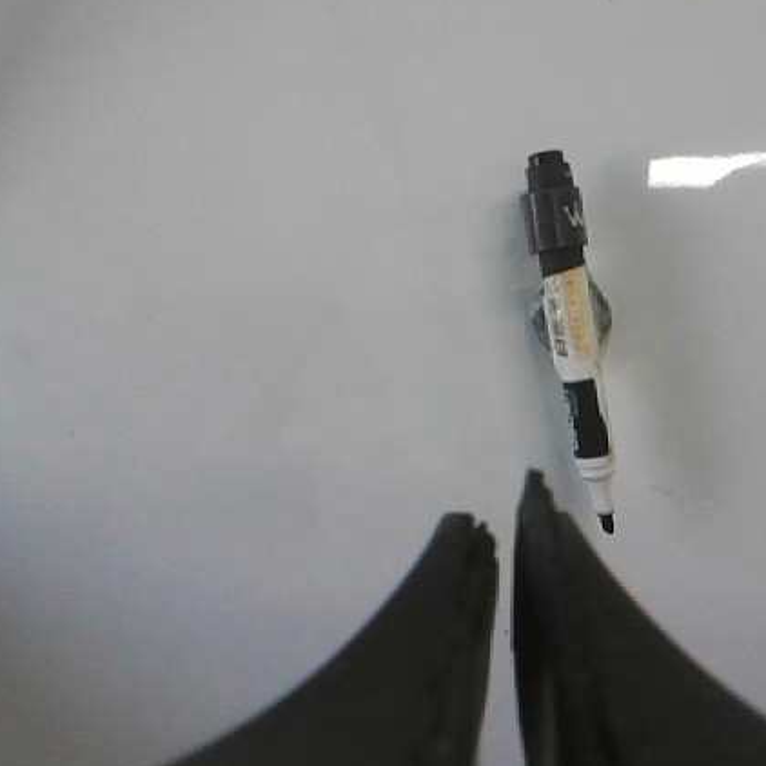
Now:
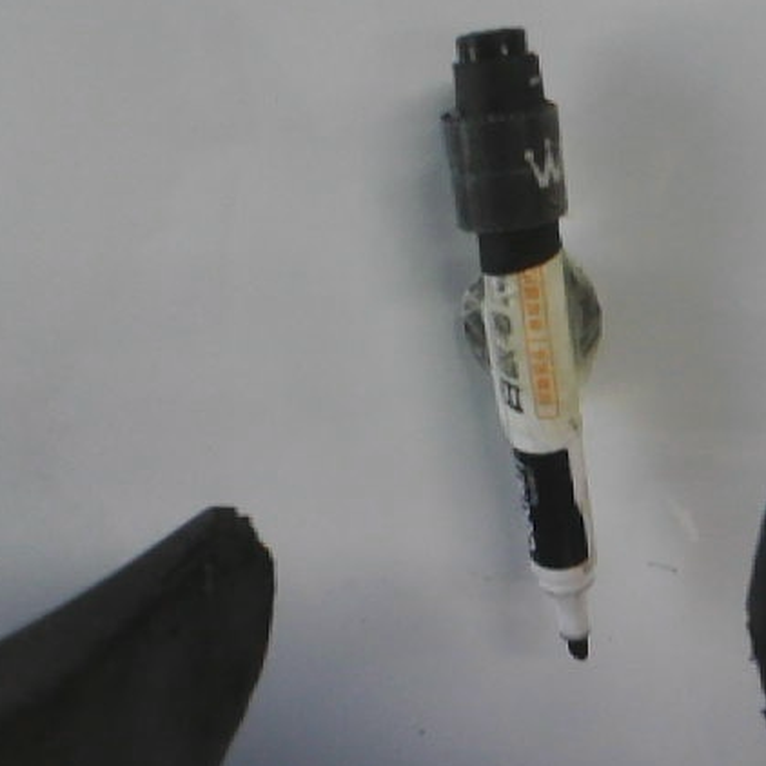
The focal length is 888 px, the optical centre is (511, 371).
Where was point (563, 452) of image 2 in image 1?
[591, 381]
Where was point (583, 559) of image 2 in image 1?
[607, 453]
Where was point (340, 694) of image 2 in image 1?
hidden
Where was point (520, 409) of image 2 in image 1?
[566, 354]
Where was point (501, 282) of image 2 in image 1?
[553, 279]
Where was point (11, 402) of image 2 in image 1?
[260, 384]
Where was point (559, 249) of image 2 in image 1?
[584, 263]
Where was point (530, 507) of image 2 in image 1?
[574, 419]
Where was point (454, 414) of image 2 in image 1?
[525, 384]
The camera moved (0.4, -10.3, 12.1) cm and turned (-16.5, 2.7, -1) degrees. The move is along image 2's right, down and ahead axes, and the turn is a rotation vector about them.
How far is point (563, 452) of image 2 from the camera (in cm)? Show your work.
Match in image 1: (591, 381)
Lens distortion: small
With the camera's turn undone = (591, 381) rotated by (16.5, -2.7, 1) degrees = (553, 120)
Shift in y = 120 - 452 = -332 px
Pixels from centre = 120 - 371 = -251 px
Depth = (focal length * move down - pixels from centre * move ahead) / shift = (888 * (-10.3) - (-251) * 12.1) / (-332) = (-9146.4 - (-3037.1)) / (-332) = -6109.3 / (-332) = 18.4 cm
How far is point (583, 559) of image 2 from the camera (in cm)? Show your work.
Match in image 1: (607, 453)
Lens distortion: small
With the camera's turn undone = (607, 453) rotated by (16.5, -2.7, 1) degrees = (566, 196)
Shift in y = 196 - 559 = -363 px
Pixels from centre = 196 - 371 = -175 px
Depth = (focal length * move down - pixels from centre * move ahead) / shift = (888 * (-10.3) - (-175) * 12.1) / (-363) = (-9146.4 - (-2117.5)) / (-363) = -7028.9 / (-363) = 19.4 cm
